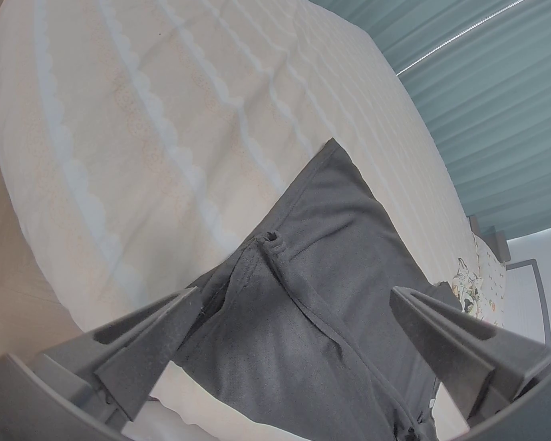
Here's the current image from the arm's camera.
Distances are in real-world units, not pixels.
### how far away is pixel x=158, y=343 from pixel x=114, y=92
181 millimetres

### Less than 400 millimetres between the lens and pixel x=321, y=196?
Yes.

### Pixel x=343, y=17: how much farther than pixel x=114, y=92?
Just about 910 millimetres.

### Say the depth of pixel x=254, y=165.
Depth: 195 millimetres.

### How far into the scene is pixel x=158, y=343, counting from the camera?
Somewhere near 68 millimetres.

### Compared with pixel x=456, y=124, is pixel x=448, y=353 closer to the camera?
Yes.

